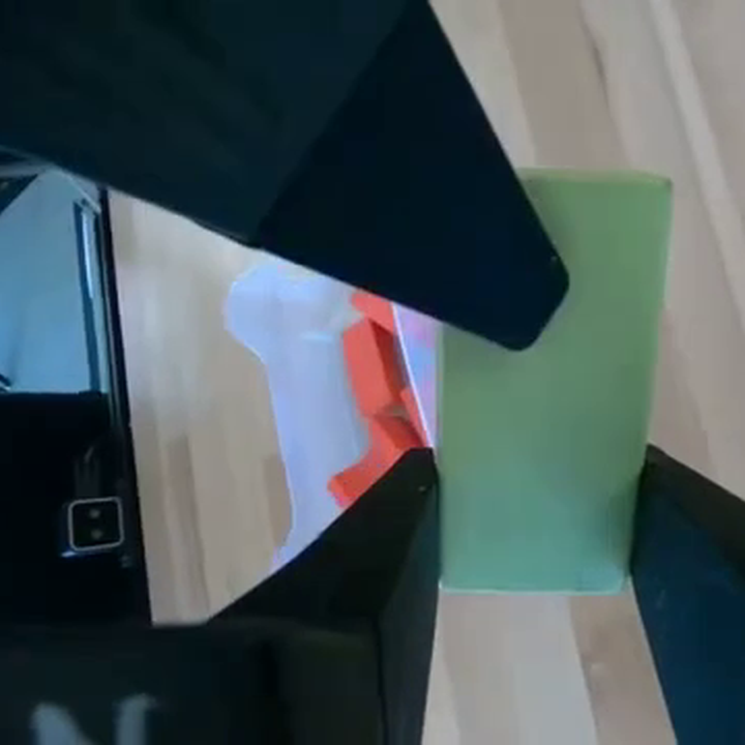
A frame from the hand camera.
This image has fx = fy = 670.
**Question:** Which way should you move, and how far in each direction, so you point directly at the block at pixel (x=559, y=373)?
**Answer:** right by 0.1 centimetres; up by 2.3 centimetres

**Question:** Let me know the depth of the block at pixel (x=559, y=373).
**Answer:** 9.3 centimetres

